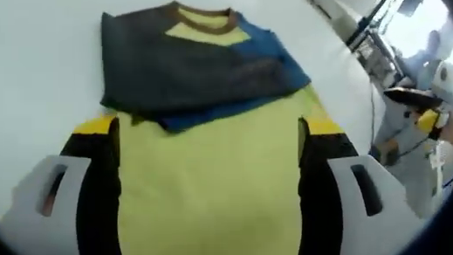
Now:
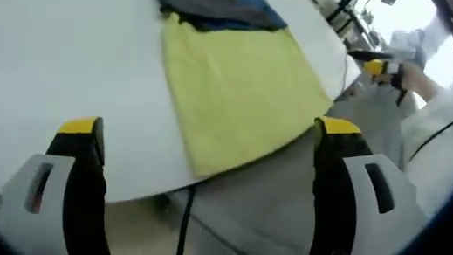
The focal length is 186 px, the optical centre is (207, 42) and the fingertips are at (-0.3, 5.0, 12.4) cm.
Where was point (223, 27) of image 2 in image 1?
[209, 118]
